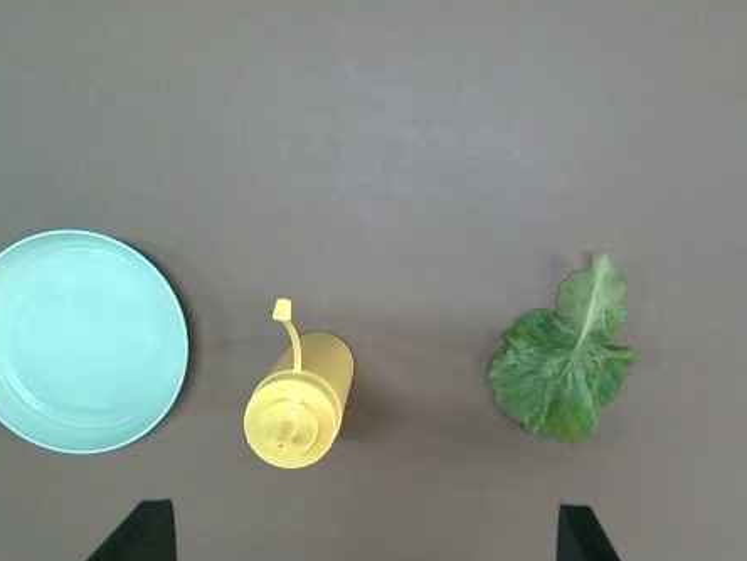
> A sideways reach starts at the ruffled lettuce leaf and ends at the yellow squeeze bottle at column 298, row 403. Which image direction is that, left or right?
Left
> If we cropped this photo down to only its left half, would the ruffled lettuce leaf still be in it?
No
> Does the mint-green plate at column 76, row 341 appear somewhere other than right of the photo's centre?
Yes
